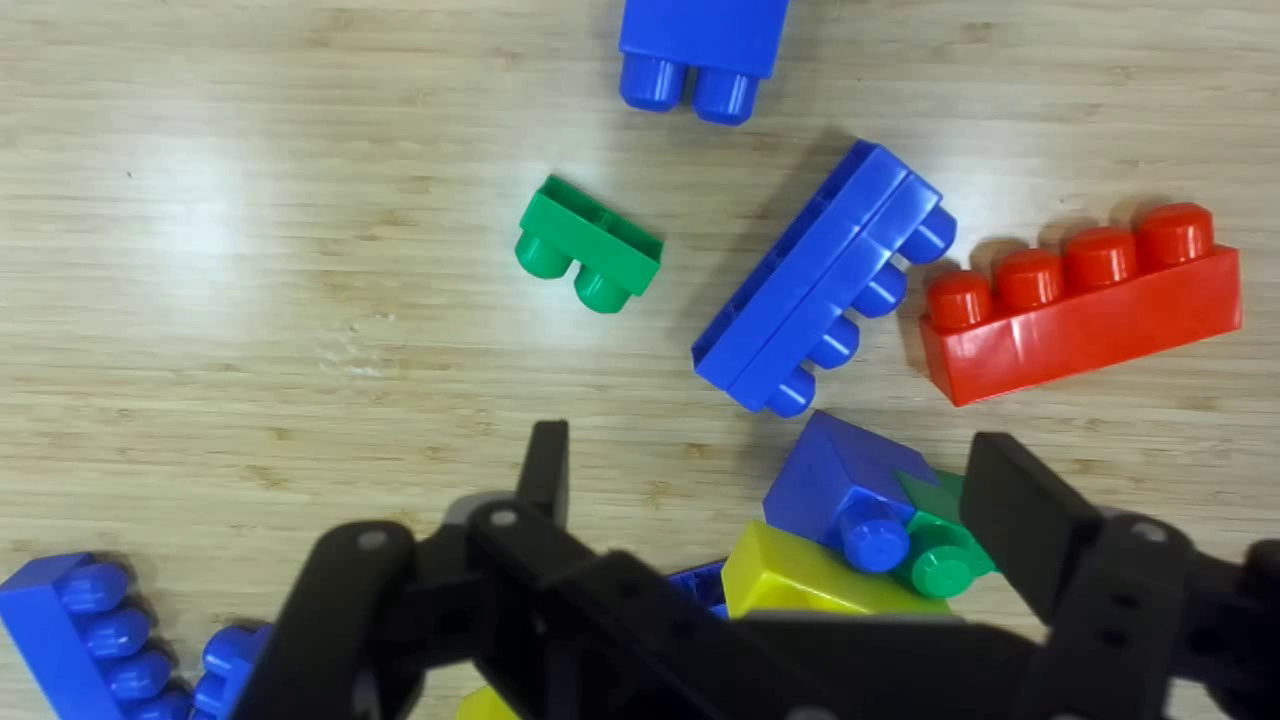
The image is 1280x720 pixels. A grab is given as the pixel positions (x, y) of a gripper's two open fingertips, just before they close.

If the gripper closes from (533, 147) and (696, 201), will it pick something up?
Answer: No

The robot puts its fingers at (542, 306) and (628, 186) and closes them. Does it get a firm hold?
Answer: Yes

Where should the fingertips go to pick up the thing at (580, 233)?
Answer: [[556, 301], [616, 195]]

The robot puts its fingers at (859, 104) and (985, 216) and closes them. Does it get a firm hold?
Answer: No

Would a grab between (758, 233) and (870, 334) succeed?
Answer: Yes

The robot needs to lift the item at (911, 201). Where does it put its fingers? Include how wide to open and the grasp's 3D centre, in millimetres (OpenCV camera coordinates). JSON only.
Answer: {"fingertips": [[751, 236], [877, 329]], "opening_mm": 78, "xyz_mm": [83, -37, 349]}

